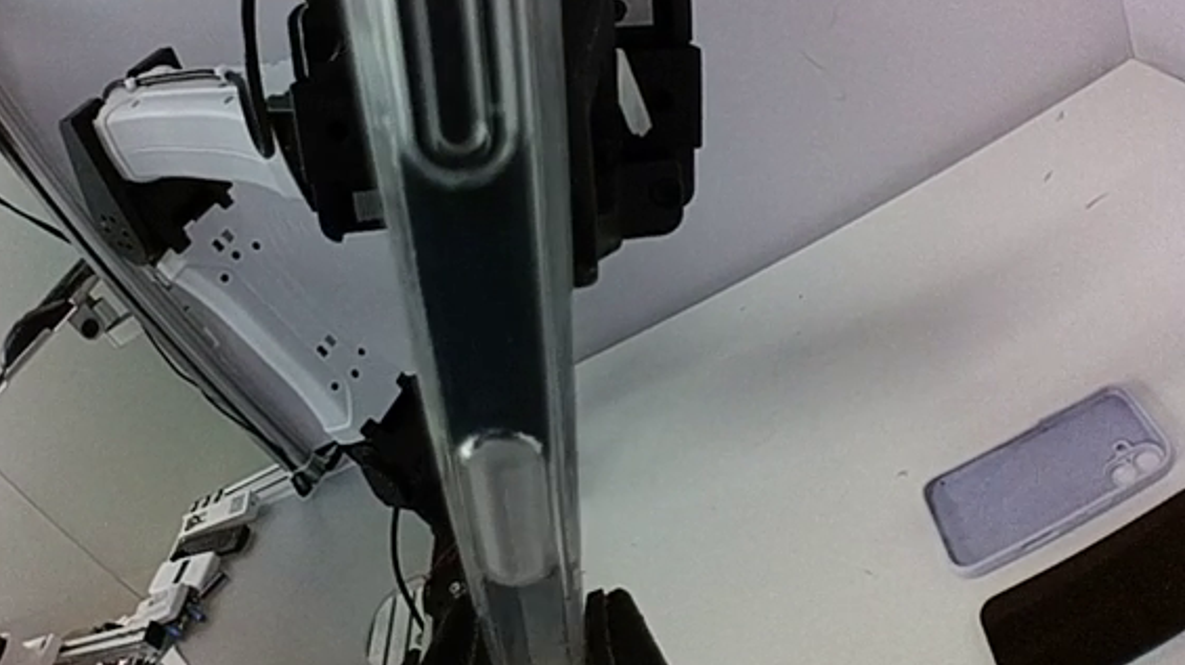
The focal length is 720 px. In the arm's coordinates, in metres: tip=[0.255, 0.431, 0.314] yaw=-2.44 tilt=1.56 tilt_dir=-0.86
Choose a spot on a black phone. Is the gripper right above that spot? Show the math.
Black phone: pixel (1037, 636)
Going straight down, the gripper lands: below the image
Offset right in the image ~ 0.106 m
Offset up in the image ~ 0.093 m
Image right, in the arm's axes = (cos(yaw), sin(yaw)) = (cos(-2.44), sin(-2.44)) = (-0.764, -0.645)
Image up, in the arm's axes = (-sin(yaw), cos(yaw)) = (0.645, -0.764)
Move = offset right * image right + offset up * image up = 0.106 * (-0.764, -0.645) + 0.093 * (0.645, -0.764) = (-0.021, -0.139) m
Goal = tip + move = (0.255, 0.431) + (-0.021, -0.139) = (0.234, 0.292) m
Distance to move = sqrt((-0.021)**2 + (-0.139)**2) = 0.141 m
Lined up (within 0.02 m)? 0.141 >= 0.02, so no
